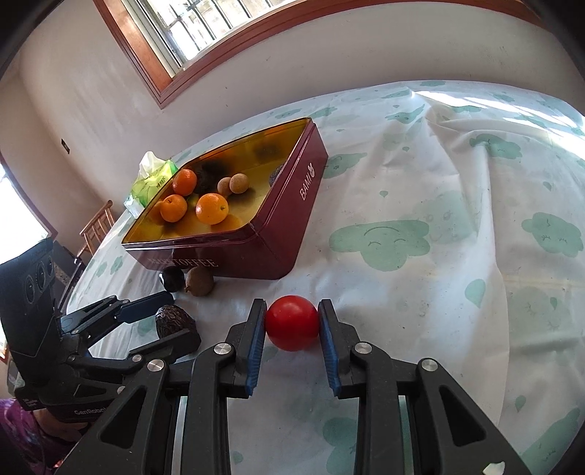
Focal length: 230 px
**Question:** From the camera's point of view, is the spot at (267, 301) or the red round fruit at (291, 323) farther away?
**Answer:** I'd go with the spot at (267, 301).

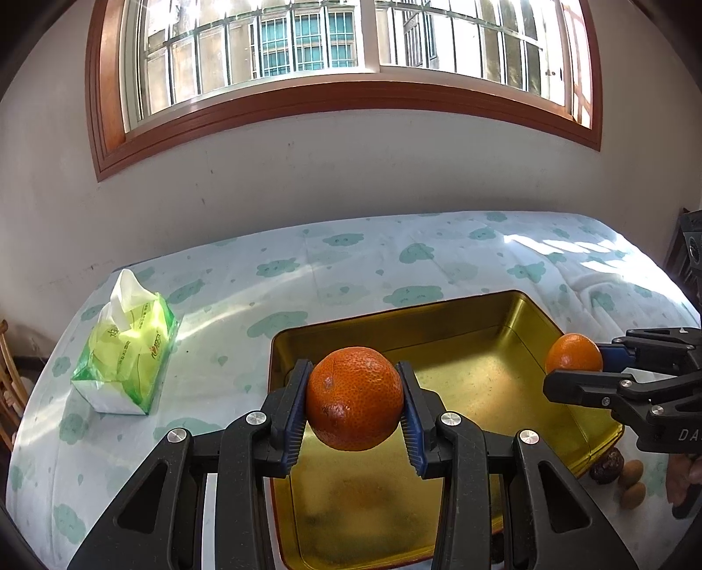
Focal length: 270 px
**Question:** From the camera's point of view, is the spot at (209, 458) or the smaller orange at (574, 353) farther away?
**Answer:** I'd go with the smaller orange at (574, 353).

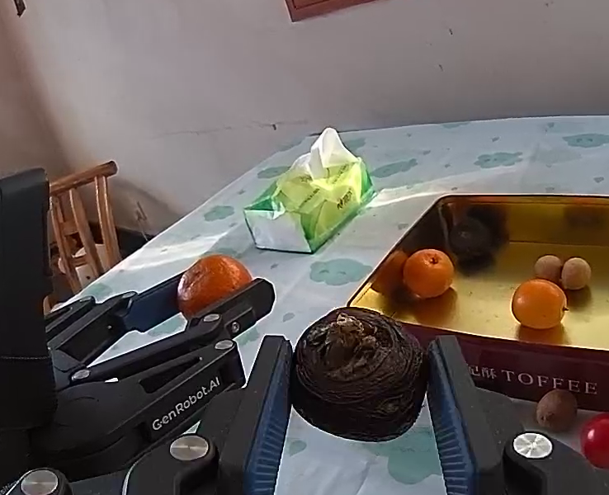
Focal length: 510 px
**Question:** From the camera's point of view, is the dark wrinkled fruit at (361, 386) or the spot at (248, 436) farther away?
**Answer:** I'd go with the dark wrinkled fruit at (361, 386).

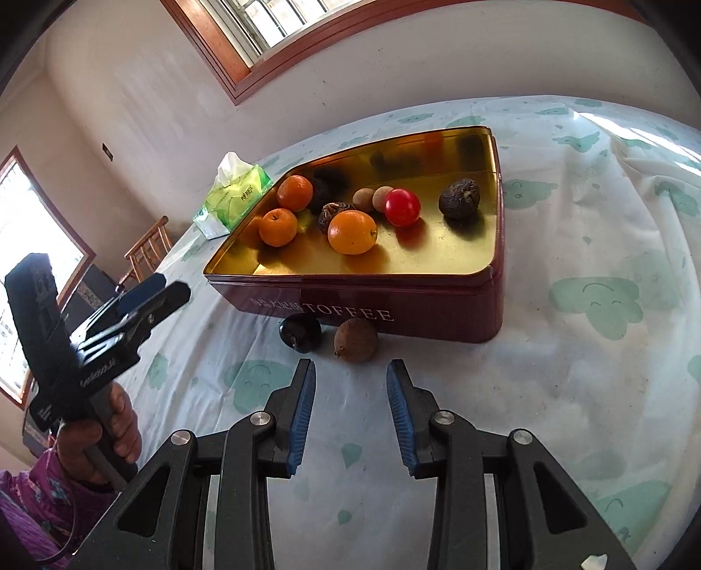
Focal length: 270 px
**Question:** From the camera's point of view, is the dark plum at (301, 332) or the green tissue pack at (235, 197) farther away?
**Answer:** I'd go with the green tissue pack.

